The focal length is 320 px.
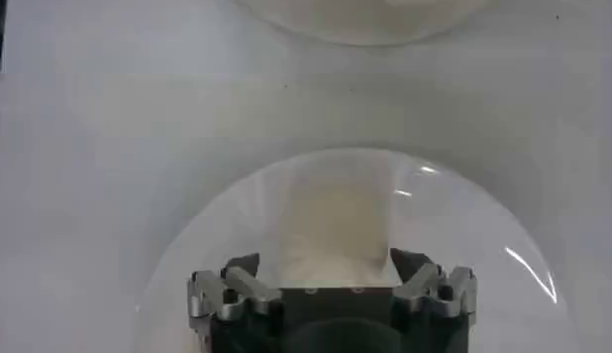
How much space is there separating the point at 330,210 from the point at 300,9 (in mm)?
158

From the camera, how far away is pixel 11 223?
0.242 metres

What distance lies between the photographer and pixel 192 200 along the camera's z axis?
0.807 ft

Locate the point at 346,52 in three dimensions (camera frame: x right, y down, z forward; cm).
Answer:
(3.2, -9.9, 25.9)

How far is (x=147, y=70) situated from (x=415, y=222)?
0.237 meters

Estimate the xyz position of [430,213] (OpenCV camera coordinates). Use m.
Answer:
(0.092, 0.027, 0.236)

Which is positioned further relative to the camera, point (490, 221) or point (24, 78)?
point (24, 78)

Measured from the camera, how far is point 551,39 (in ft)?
0.859

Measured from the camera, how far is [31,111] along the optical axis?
0.823 ft

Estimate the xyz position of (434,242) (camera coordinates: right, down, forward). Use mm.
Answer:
(96, 49, 239)

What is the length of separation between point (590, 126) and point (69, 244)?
419 millimetres

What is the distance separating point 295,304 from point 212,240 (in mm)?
116

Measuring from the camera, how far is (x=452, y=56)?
26.0cm

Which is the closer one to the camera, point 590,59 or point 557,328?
point 557,328

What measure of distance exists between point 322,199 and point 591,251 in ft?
0.719

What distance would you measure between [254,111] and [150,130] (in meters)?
0.081

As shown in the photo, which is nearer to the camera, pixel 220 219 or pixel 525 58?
pixel 220 219

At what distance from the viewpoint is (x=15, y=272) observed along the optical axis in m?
0.239

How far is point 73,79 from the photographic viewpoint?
25.3cm

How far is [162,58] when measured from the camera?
256 millimetres

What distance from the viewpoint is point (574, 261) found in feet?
0.810
